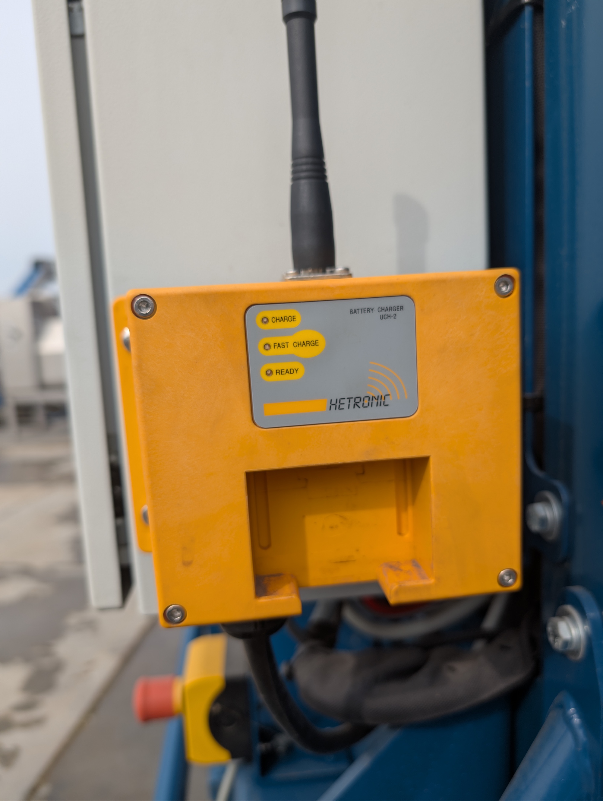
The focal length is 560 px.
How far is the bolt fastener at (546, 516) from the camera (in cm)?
34.2
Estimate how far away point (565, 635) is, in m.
0.316
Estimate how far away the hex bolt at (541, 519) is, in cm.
34.2
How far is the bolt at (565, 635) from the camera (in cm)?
32.2
